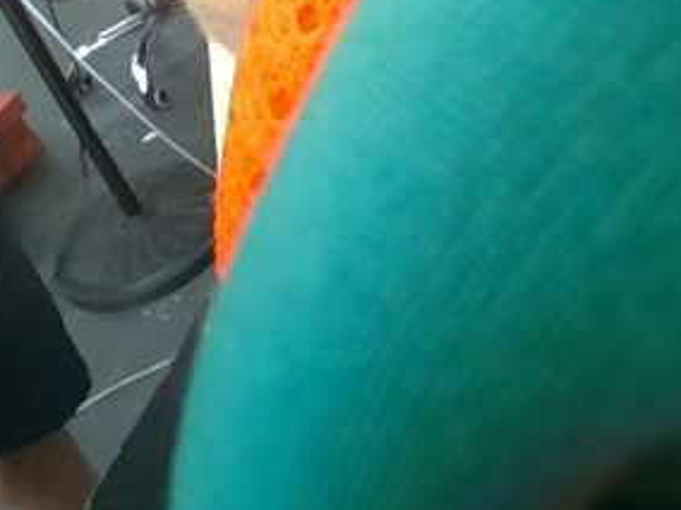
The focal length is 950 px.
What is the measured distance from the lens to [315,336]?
2.04 inches

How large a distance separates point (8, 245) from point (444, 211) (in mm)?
764

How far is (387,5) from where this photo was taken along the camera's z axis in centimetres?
5.1

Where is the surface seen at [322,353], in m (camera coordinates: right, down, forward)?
(-0.001, 0.005, 0.052)

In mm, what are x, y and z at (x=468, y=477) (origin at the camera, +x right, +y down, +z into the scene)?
(7, 12, 53)

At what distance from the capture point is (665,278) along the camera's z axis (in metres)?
0.05

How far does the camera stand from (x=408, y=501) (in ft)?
0.17

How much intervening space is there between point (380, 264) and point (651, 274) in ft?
0.05

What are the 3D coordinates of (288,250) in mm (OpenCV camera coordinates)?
(-3, 0, 53)

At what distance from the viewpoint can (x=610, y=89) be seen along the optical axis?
0.158 ft

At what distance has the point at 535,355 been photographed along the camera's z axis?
2.01 inches

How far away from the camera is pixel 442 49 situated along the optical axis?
0.05 m

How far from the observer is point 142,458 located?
7.0 cm

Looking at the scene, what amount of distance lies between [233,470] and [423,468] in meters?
0.01

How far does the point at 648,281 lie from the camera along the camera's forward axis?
5.1 cm

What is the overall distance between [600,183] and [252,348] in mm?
21

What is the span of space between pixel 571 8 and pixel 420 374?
0.02m
